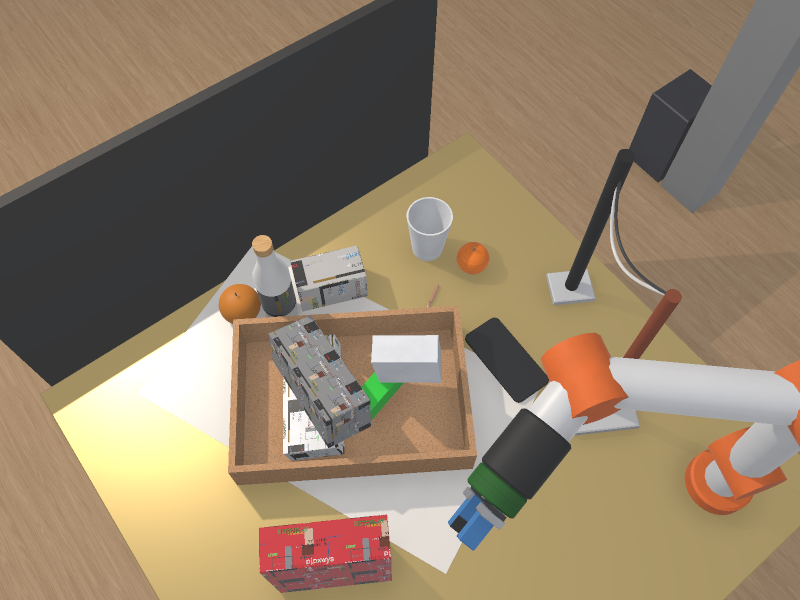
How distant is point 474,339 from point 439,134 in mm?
1421

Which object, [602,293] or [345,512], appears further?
[602,293]

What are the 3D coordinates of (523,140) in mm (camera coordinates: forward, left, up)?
(2587, -422, 545)

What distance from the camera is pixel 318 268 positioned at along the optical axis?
131.7 centimetres

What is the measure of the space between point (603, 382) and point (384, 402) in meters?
0.496

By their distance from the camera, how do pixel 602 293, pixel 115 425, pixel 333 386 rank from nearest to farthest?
pixel 333 386, pixel 115 425, pixel 602 293

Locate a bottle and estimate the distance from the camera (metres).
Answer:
(273, 281), 1.213 metres

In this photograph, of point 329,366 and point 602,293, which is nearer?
point 329,366

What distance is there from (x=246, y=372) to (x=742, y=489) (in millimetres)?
797

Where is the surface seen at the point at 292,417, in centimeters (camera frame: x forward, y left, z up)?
(121.8, 17.3, -18.9)

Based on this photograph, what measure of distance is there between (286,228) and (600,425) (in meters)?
0.786

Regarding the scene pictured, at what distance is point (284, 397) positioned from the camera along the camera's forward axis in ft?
4.058

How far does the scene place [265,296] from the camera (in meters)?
1.247

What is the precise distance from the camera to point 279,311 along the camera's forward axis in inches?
50.87

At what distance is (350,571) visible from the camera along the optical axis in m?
1.026

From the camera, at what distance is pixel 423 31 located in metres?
1.441

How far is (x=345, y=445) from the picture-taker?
1.242 metres

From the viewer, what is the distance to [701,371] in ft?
2.769
